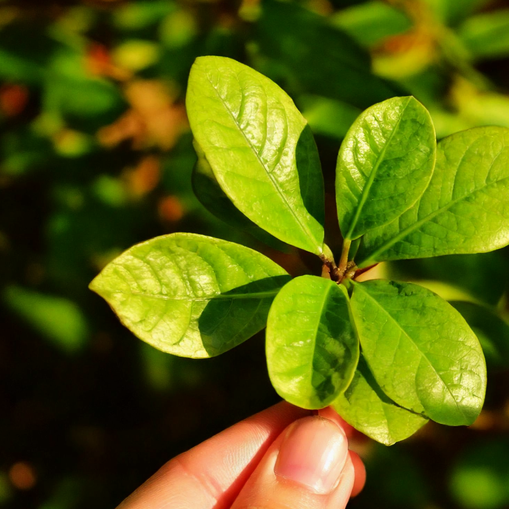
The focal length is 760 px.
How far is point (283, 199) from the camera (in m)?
0.137
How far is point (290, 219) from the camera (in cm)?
13.7
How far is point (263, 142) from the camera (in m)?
0.135
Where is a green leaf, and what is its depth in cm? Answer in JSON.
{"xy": [190, 293], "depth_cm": 13.4}
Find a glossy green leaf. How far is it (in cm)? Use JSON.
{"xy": [258, 149], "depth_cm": 13.5}
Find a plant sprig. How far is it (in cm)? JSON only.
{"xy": [376, 222], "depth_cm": 13.7}
